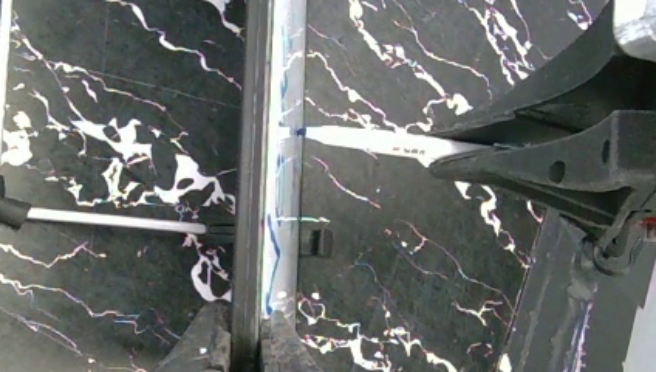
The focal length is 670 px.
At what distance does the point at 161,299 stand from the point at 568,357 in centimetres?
30.9

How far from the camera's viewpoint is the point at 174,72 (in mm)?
337

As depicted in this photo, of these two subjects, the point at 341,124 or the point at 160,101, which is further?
the point at 341,124

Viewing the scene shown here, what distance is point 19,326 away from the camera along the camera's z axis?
26.8 centimetres

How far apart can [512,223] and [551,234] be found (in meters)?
0.04

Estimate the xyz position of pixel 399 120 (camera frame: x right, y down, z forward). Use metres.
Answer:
(0.043, -0.040, 0.426)

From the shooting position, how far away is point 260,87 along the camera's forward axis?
134 mm

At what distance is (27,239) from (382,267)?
0.662 feet

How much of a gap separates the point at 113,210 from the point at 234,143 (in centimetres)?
7.6

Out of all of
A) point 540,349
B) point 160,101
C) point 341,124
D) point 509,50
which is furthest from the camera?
point 509,50

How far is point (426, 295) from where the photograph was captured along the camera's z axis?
0.41m

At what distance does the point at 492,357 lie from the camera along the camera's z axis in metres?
0.43

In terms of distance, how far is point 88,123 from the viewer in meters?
0.30

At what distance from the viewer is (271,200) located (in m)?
0.13

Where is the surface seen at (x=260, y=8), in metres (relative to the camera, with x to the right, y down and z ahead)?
(-0.014, -0.035, 0.137)

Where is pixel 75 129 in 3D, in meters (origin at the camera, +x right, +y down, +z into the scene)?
(-0.117, -0.026, 0.300)

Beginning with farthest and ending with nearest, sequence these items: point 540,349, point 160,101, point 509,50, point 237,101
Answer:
point 509,50 → point 540,349 → point 237,101 → point 160,101

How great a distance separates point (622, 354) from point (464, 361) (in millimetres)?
170

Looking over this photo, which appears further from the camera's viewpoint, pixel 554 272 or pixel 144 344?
pixel 554 272

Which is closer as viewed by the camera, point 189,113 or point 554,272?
point 189,113

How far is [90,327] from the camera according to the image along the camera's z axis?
0.938 feet

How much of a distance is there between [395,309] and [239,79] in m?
0.16

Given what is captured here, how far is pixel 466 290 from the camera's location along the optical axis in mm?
433
